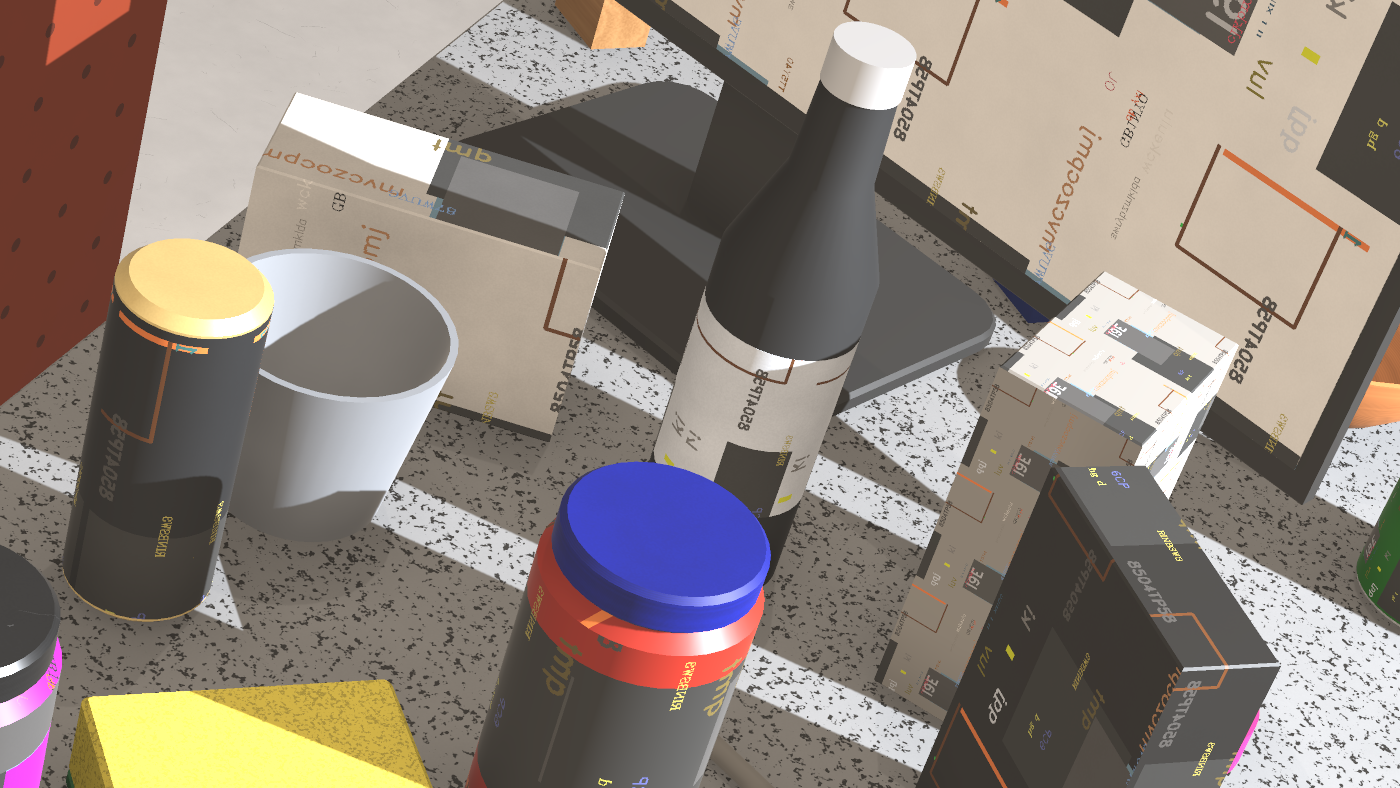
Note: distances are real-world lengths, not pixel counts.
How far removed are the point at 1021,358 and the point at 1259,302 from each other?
136 millimetres

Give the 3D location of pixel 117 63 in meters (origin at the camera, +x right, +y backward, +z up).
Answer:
(-0.312, -1.619, 0.177)

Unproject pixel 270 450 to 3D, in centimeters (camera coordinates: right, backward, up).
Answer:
(-15.4, -108.7, -2.0)

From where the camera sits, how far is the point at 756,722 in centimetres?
110.6

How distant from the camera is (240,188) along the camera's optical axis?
2821 millimetres

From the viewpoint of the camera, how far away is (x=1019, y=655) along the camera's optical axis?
1.015m

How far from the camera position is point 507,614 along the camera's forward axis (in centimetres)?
111.7

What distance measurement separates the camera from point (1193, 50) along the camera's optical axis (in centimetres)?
114.0

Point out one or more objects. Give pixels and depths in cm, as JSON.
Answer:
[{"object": "cup", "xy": [338, 349], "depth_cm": 115.0}, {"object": "bottle", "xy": [790, 294], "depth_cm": 107.6}]

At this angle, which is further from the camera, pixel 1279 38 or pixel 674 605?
pixel 1279 38

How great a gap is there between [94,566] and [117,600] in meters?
0.015

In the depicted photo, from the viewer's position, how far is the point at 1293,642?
1232 mm

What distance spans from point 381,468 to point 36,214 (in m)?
0.571

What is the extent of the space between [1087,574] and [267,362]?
341mm

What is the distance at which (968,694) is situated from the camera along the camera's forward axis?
104.7cm

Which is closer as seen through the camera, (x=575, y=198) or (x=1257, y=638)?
(x=1257, y=638)

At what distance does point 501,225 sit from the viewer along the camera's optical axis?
1.163m

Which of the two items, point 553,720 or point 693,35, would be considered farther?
point 693,35
